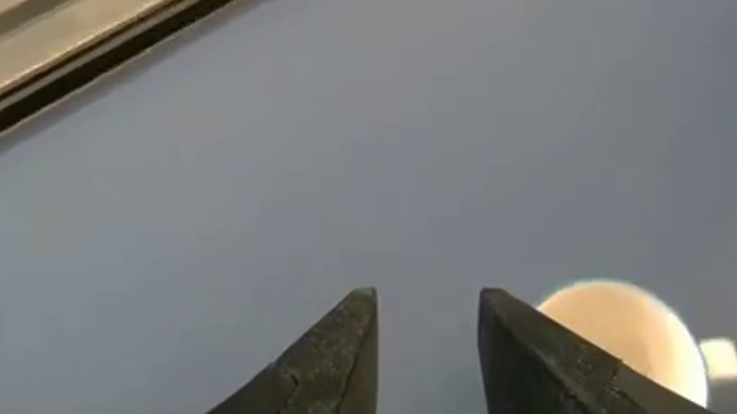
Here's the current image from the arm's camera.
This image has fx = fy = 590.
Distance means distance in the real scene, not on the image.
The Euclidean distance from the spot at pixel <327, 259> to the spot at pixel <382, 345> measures seven centimetres.
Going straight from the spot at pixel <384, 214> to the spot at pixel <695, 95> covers twenty-five centimetres.
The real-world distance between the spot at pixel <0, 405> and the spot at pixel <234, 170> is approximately twenty-one centimetres.
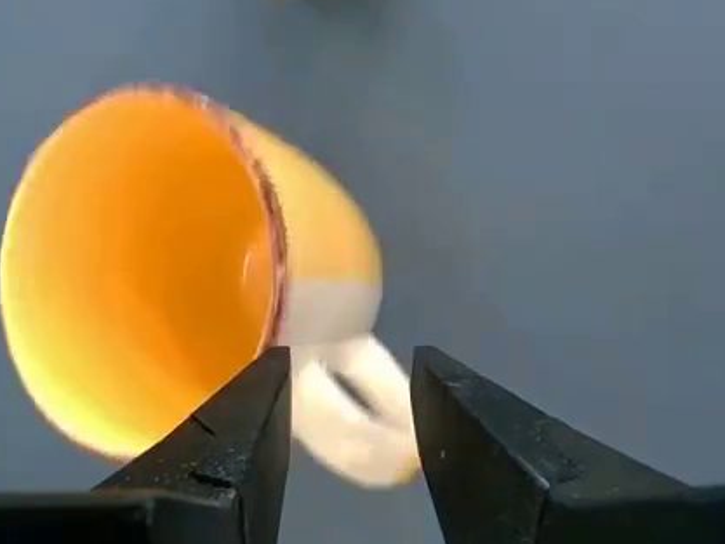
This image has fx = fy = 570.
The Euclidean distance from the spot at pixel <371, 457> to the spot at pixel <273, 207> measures seven centimetres.
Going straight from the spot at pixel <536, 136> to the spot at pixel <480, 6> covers five centimetres.
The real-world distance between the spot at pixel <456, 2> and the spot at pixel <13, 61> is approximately twenty-five centimetres.
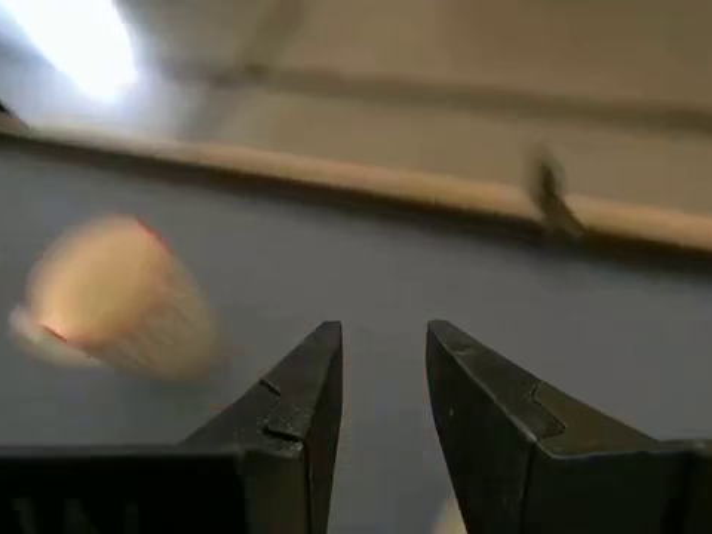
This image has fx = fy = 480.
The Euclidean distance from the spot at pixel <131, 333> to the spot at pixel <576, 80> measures one hundred fifty-five centimetres.
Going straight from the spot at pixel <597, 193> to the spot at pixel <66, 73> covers two hundred thirty centimetres.
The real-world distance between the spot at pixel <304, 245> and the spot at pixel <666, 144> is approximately one hundred twenty-six centimetres.
